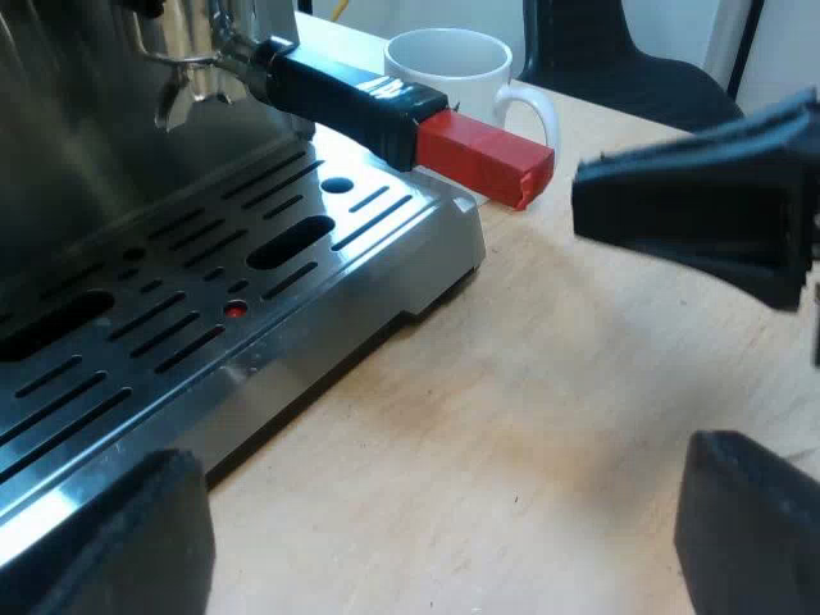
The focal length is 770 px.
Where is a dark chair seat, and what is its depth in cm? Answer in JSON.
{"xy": [615, 58], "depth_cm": 104.7}
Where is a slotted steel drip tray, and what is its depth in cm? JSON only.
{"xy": [192, 320], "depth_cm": 34.5}
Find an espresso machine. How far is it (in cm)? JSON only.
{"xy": [77, 141], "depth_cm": 36.0}
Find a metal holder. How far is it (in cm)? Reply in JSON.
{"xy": [205, 58], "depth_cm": 31.7}
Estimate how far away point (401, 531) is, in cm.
33.2
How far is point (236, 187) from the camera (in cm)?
43.1
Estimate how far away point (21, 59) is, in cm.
32.4
